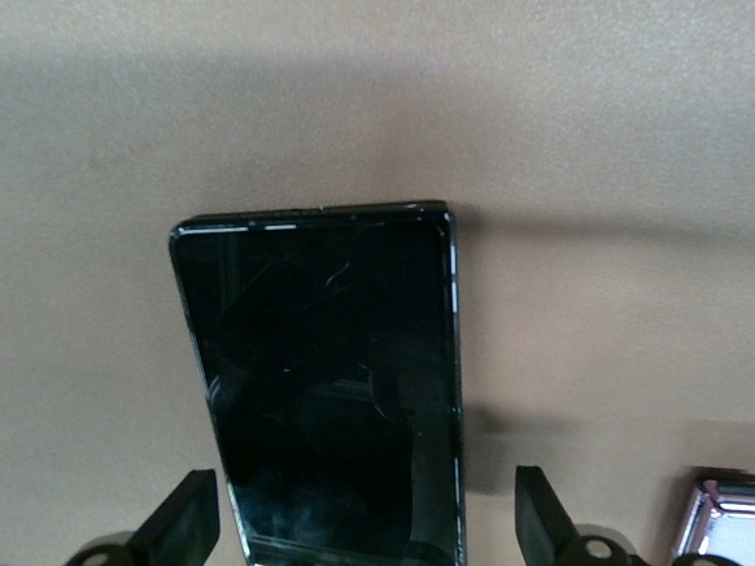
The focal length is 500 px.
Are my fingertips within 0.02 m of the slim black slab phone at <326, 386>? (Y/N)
N
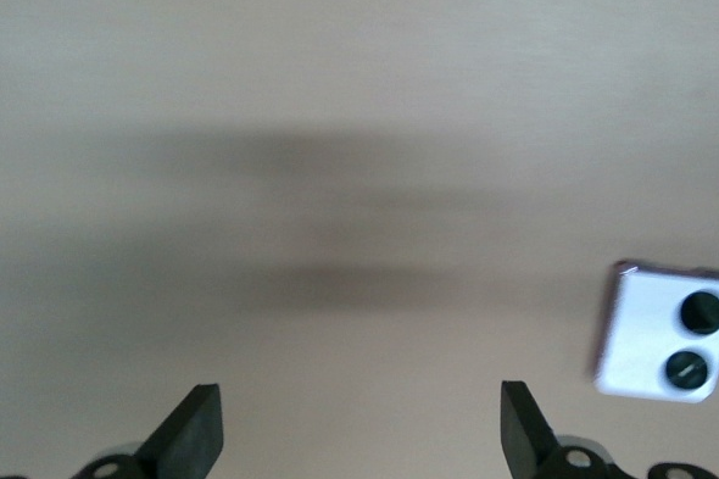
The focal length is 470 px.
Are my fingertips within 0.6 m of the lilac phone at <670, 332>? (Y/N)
Y
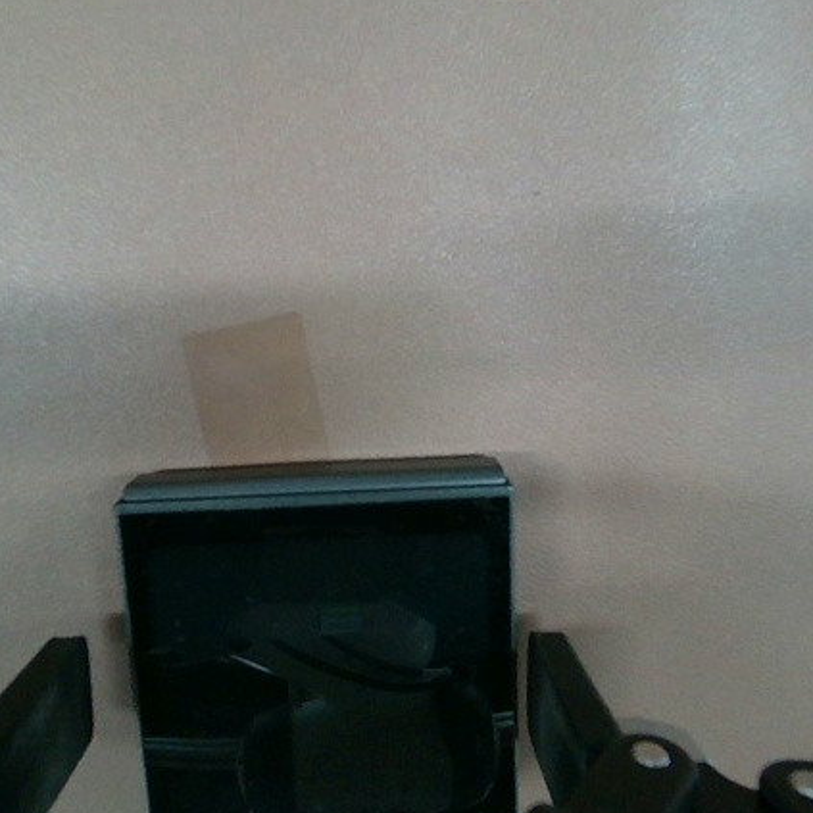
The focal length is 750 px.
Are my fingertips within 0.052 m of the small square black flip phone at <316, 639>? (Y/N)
Y
